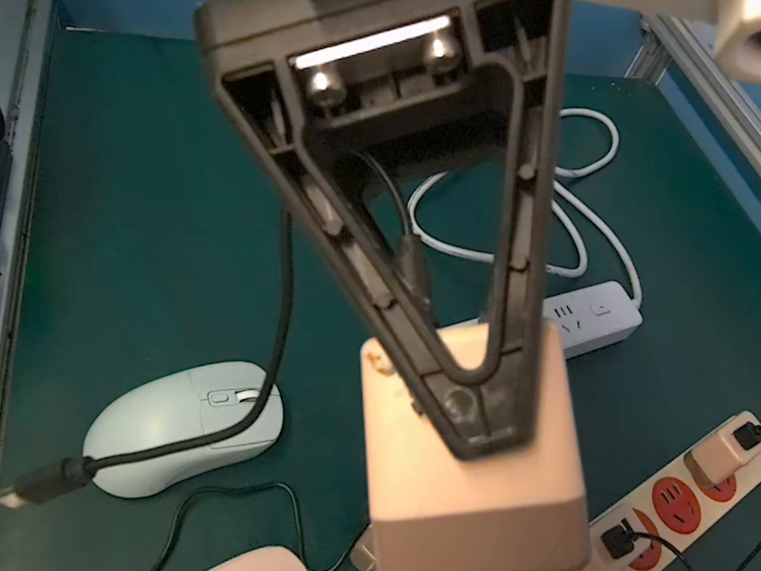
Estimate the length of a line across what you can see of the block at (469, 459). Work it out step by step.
True size ≈ 4.0 cm
Edges: (367, 470), (578, 448)
Size in pixels = √((578 − 367)² + (470 − 448)²) = 212 px
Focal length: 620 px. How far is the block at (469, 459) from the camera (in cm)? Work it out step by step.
Depth = focal length × true size / size in pixels = 620 × 4.0 / 212 = 11.7 cm
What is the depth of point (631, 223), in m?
0.683
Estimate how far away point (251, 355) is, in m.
0.448
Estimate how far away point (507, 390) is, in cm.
11.5
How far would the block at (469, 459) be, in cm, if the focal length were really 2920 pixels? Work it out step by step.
Depth = focal length × true size / size in pixels = 2920 × 4.0 / 212 = 55.1 cm
